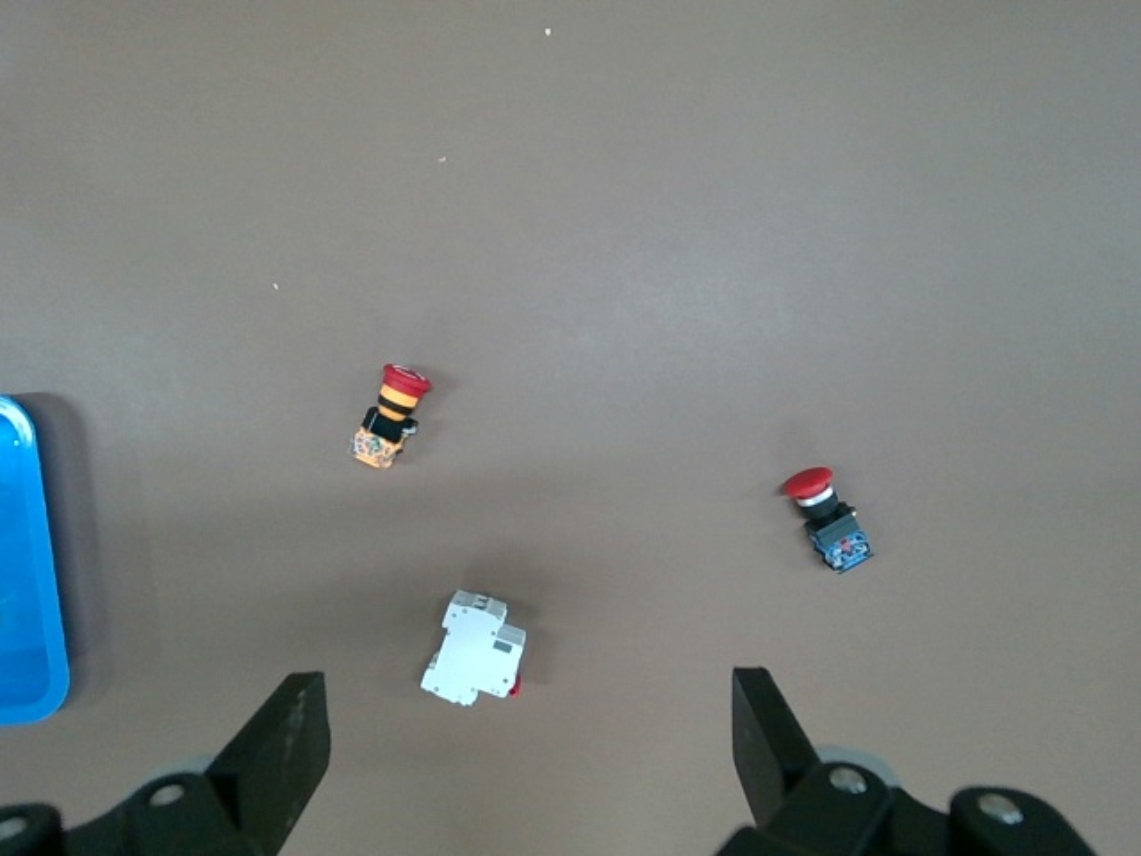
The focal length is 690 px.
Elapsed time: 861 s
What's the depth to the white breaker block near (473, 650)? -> 53.3 centimetres
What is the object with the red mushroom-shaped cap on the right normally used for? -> It is normally pressed to stop a machine quickly in an emergency.
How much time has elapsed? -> The elapsed time is 861 seconds.
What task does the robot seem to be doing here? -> It seems to be getting ready to pick up small electrical parts from the surface.
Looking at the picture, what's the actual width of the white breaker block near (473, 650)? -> 6.4 centimetres
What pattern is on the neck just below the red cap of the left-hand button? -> Stripes
